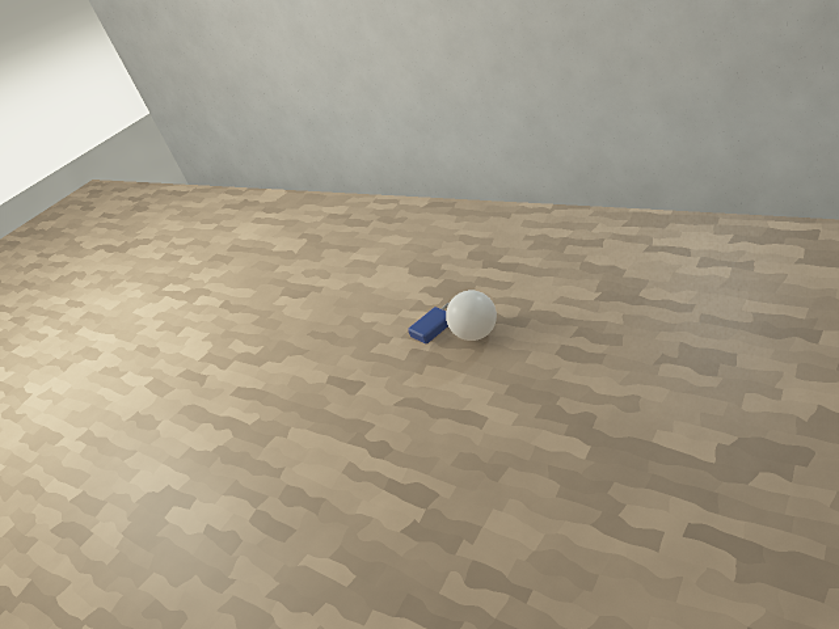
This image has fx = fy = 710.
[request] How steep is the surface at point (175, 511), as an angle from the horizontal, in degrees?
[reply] 0
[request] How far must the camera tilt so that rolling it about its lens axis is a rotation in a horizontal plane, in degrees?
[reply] 55
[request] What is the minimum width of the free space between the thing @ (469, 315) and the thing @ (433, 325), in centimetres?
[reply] 1.6
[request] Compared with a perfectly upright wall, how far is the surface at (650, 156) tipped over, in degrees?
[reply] 0
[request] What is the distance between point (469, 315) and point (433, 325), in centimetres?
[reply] 7.0
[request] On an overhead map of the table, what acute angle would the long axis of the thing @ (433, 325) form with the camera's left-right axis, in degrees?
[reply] 42
